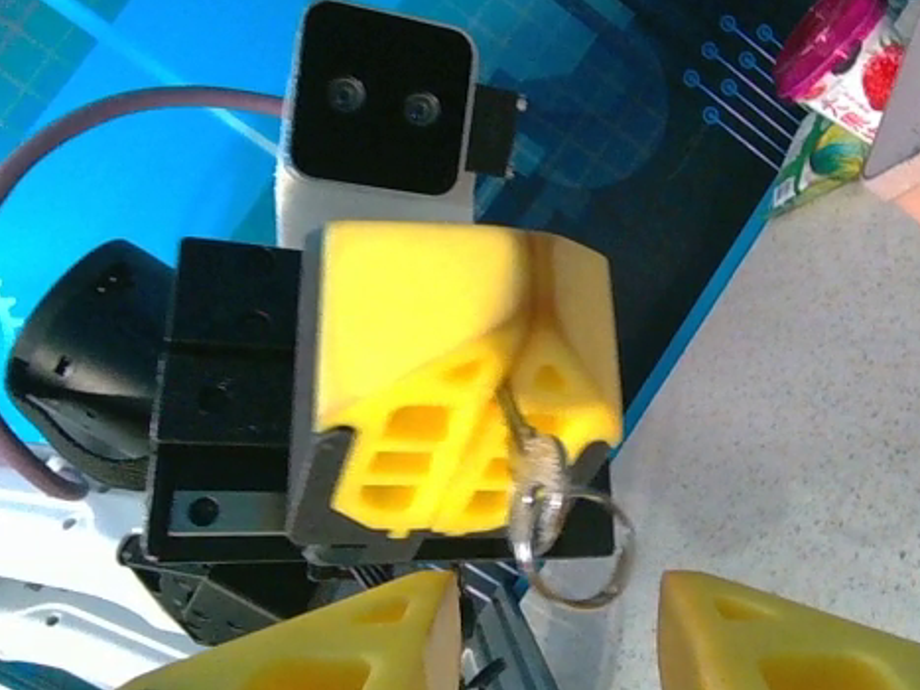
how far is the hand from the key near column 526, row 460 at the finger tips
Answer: Approximately 1.9 centimeters.
